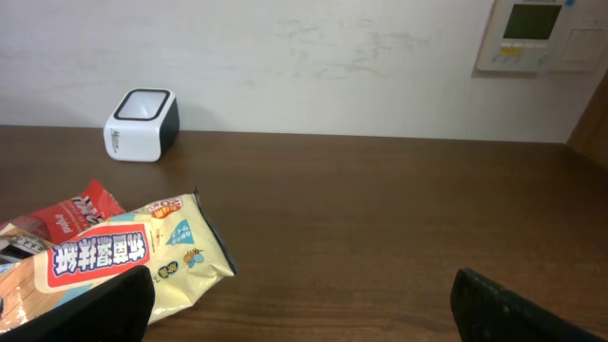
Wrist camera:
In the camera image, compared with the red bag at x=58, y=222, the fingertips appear lower.
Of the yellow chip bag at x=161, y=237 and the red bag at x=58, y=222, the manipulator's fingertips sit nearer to the yellow chip bag.
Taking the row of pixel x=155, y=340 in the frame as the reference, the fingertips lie above it.
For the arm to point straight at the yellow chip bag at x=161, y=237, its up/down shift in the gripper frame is 10.7 cm down.
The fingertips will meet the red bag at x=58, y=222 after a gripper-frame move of 25.0 cm left, 10.8 cm down and 18.8 cm forward.
